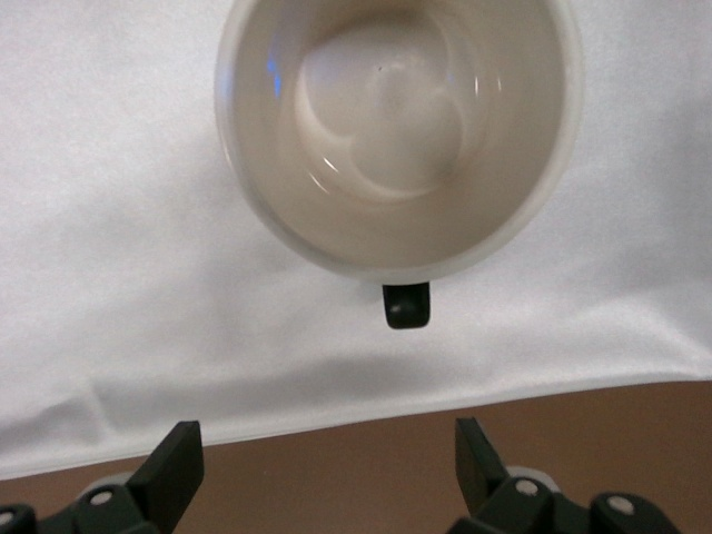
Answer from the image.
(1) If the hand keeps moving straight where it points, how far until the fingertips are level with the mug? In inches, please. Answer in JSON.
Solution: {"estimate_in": 1.6}
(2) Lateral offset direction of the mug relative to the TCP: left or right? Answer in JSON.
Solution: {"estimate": "right"}
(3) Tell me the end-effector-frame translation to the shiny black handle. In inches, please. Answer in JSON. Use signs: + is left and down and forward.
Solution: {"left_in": -1.1, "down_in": -1.9, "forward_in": 0.0}
